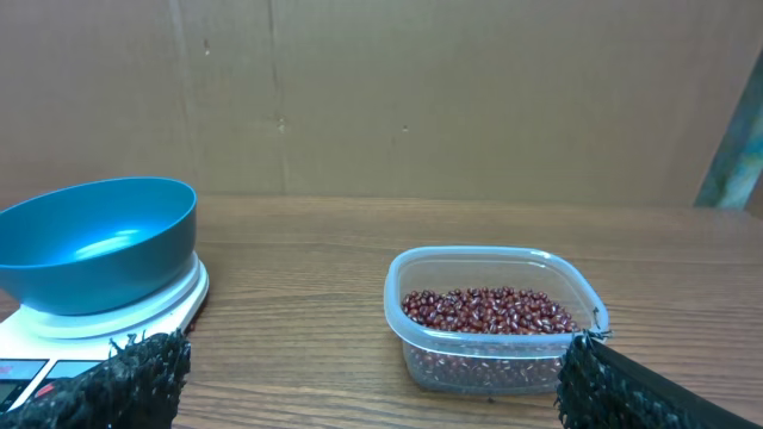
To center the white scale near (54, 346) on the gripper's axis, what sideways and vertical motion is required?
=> Left by 0.260 m; down by 0.153 m
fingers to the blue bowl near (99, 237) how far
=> 0.425 m
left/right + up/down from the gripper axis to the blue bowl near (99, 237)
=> Left by 0.295 m; down by 0.120 m
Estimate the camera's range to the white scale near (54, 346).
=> 0.306 m
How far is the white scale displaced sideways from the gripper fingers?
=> Left by 0.260 m
